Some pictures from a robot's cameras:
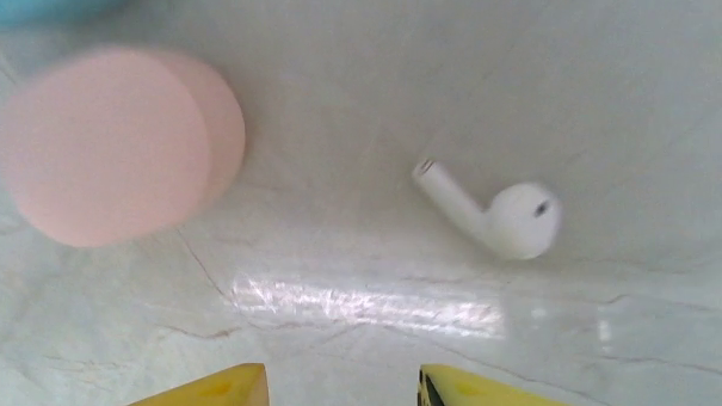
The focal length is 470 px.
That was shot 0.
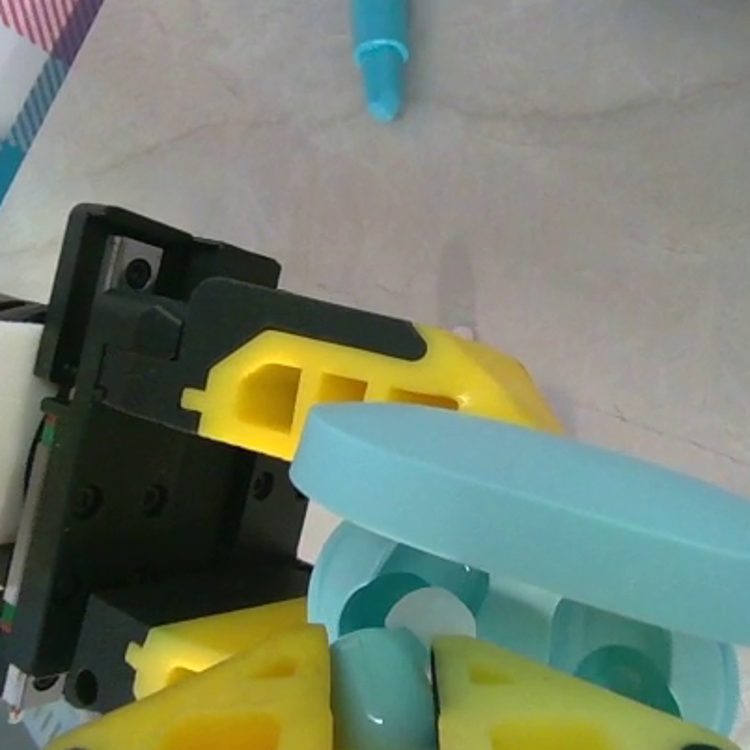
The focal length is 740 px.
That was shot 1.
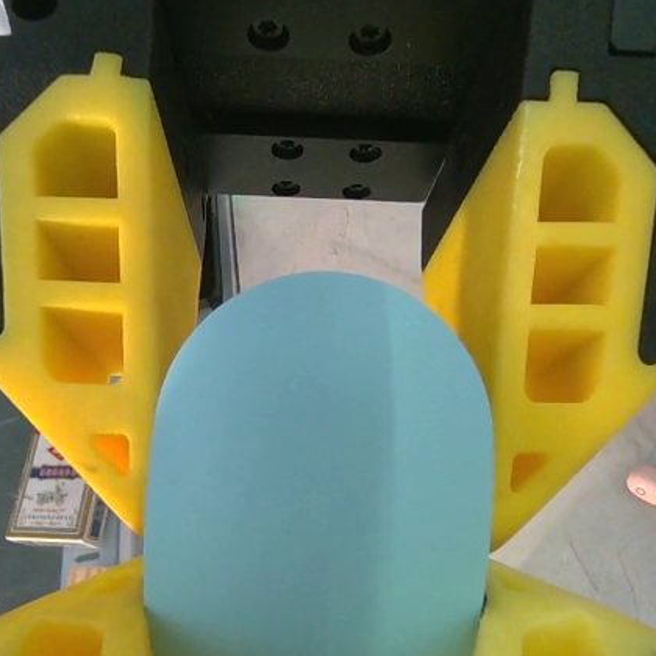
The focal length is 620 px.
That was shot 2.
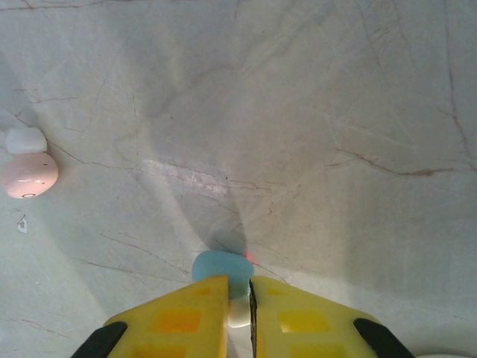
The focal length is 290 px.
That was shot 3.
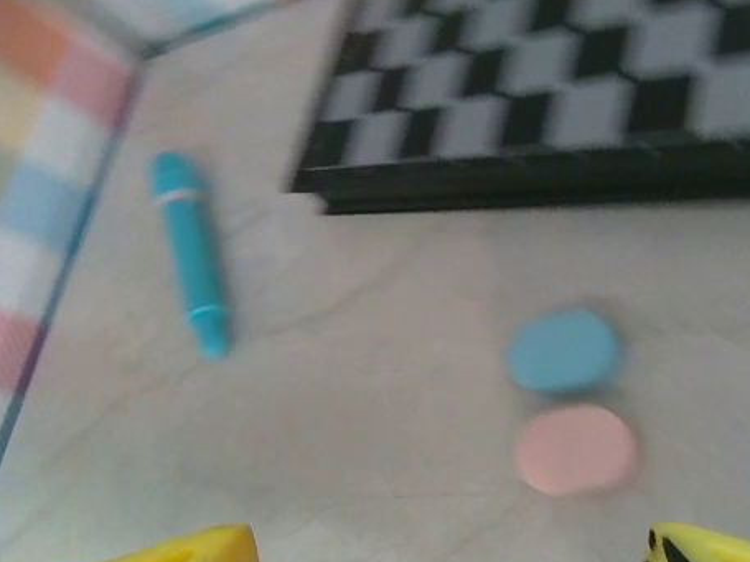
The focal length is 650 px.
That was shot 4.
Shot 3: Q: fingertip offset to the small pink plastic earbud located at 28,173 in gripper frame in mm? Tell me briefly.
I'd say 75 millimetres to the left, 29 millimetres up and 25 millimetres forward.
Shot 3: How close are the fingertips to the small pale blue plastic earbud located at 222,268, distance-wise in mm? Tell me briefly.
I estimate 12 millimetres.
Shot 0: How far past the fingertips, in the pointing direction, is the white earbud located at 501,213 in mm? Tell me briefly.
Roughly 30 millimetres ahead of the tips.
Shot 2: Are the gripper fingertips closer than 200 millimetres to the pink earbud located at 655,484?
No.
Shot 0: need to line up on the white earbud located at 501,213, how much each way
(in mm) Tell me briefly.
Shift 37 millimetres to the right and 24 millimetres up.
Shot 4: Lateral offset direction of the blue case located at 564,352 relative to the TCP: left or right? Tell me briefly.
For the blue case located at 564,352, it's right.
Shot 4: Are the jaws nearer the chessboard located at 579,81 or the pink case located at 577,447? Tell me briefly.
The answer is the pink case.
